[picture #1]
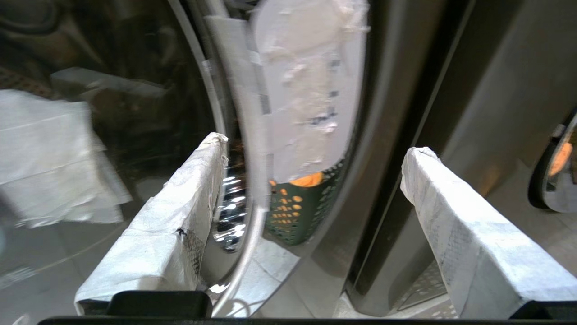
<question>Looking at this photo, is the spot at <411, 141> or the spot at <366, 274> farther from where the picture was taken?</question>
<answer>spot at <366, 274></answer>
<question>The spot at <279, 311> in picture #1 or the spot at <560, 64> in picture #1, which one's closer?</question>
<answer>spot at <560, 64> in picture #1</answer>
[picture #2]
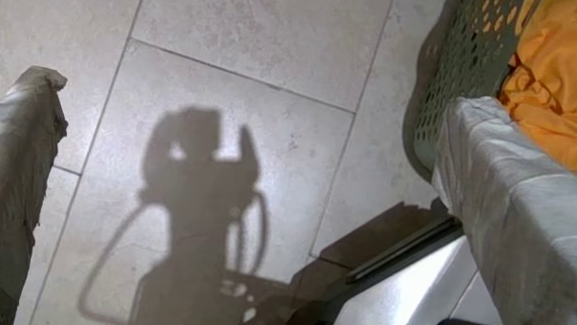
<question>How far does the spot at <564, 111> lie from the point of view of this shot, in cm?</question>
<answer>76.9</answer>
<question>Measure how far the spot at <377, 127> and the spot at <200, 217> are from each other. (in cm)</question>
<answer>27.2</answer>
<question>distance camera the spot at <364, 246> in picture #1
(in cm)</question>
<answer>33.9</answer>
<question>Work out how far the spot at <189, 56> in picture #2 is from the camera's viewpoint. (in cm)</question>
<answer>85.1</answer>
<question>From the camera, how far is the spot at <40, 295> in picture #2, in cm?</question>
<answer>82.0</answer>
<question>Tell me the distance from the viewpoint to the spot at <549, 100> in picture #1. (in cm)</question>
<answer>20.8</answer>
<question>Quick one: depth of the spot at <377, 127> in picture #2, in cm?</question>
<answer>87.9</answer>
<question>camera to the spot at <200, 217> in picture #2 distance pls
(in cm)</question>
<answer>84.8</answer>
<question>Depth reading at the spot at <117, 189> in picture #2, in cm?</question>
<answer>83.5</answer>
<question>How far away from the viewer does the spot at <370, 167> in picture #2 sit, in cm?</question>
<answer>87.7</answer>
